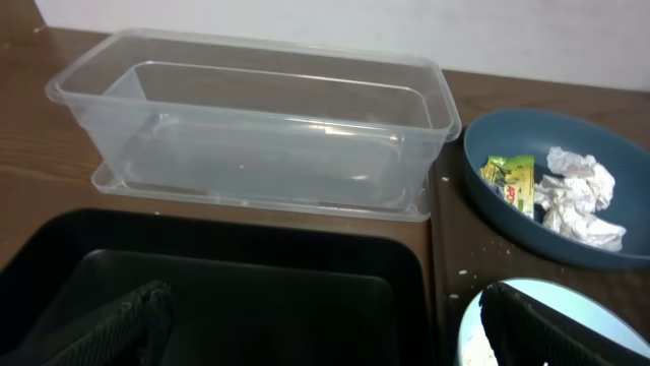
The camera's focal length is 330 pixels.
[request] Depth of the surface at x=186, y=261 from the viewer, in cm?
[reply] 26 centimeters
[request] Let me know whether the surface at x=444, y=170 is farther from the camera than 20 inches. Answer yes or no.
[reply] No
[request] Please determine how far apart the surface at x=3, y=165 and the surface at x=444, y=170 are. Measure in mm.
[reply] 460 millimeters
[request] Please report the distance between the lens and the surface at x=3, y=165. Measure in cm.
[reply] 33 centimeters
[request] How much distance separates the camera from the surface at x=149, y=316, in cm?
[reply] 8 centimeters
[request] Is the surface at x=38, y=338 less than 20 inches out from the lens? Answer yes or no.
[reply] Yes
